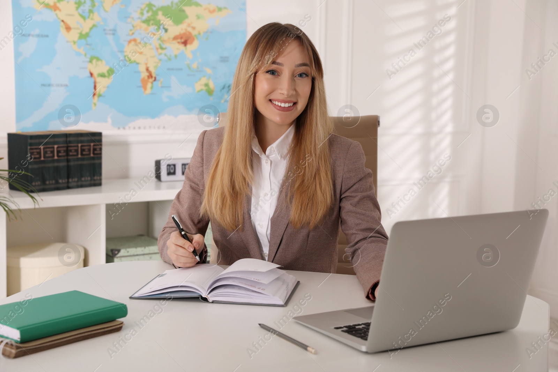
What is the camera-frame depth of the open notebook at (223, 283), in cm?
114.8
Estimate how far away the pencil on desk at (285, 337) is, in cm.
92.3
